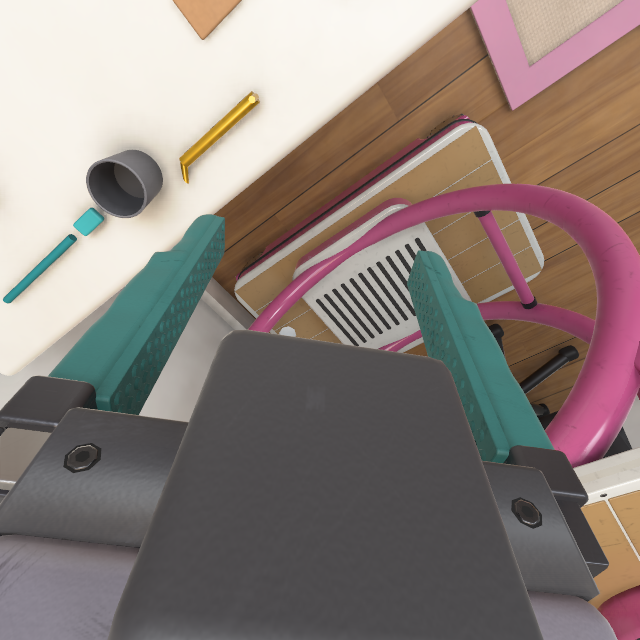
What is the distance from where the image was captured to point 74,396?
7.3 cm

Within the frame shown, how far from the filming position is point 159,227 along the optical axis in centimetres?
44.9

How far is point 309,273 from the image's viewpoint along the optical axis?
1.006 metres

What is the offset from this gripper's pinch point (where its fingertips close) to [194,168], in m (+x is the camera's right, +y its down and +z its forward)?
(-0.133, -0.131, 0.243)

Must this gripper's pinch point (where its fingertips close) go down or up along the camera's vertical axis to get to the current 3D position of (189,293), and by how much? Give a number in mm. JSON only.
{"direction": "down", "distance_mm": 21}

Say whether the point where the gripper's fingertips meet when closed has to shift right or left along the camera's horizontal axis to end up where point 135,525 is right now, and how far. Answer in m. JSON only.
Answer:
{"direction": "left", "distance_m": 0.024}

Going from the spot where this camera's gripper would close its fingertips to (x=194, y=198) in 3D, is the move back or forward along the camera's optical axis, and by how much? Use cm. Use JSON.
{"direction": "forward", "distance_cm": 26.2}

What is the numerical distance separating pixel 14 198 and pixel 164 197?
169 millimetres

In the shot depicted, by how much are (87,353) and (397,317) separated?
105.2 cm

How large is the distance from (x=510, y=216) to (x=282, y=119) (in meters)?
0.822

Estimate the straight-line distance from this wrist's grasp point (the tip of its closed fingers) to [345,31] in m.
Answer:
0.283

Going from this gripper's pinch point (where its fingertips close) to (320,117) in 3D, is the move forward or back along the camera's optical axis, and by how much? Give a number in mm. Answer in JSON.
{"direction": "forward", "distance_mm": 214}

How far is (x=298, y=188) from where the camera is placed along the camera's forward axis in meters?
1.162

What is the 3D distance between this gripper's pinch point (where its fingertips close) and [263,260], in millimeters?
990

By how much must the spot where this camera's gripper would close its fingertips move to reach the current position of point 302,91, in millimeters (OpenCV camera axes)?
(-17, -187, 200)

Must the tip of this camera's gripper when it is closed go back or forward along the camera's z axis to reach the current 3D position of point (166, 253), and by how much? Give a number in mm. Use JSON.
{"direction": "back", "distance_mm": 41}

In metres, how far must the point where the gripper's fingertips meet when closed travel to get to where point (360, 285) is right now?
0.886

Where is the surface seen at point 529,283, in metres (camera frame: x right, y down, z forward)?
(0.724, -0.126, 1.335)

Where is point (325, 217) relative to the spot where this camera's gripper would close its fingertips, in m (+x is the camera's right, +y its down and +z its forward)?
(0.015, -0.248, 0.882)

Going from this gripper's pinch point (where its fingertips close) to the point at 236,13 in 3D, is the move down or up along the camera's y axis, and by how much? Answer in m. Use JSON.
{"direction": "up", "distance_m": 0.235}
